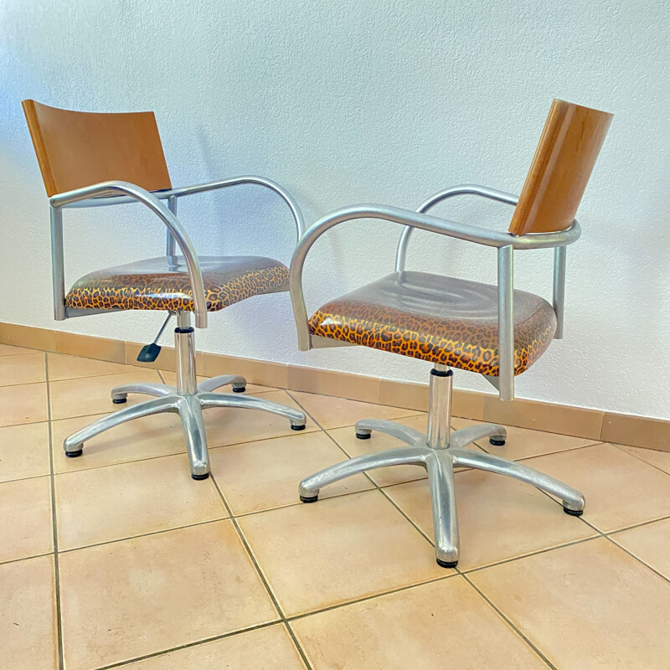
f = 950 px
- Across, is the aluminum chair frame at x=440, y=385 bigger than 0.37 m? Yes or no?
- yes
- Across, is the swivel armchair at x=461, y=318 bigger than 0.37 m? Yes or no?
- yes
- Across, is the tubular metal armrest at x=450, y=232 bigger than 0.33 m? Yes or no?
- yes
